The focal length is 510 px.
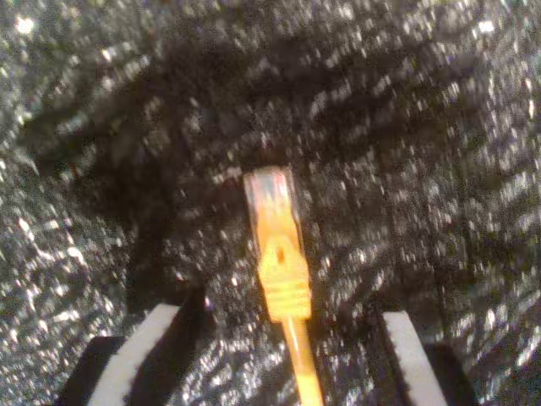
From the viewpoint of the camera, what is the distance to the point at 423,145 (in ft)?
0.411

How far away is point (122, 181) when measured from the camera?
4.89 inches

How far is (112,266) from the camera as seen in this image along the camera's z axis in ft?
0.436

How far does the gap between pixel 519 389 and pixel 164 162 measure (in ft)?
0.408

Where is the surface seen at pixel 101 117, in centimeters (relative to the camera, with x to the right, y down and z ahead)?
(-4.0, -1.9, 11.8)

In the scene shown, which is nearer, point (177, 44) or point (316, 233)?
point (177, 44)

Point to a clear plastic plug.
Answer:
[281,254]

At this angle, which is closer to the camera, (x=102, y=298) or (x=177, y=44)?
(x=177, y=44)

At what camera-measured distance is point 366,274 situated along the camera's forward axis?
13.9cm

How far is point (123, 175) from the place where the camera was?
0.124 m

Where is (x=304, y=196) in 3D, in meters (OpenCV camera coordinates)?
(0.007, -0.001, 0.129)

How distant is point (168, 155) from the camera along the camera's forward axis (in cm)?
12.3

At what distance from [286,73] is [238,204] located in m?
0.034

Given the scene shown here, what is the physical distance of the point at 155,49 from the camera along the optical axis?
11.3cm

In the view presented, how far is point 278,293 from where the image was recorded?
0.129 meters

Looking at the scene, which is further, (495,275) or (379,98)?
(495,275)

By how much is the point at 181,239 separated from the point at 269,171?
2.9 cm

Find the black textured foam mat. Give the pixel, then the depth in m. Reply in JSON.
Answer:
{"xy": [440, 153], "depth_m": 0.126}

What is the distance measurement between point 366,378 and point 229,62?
98 millimetres
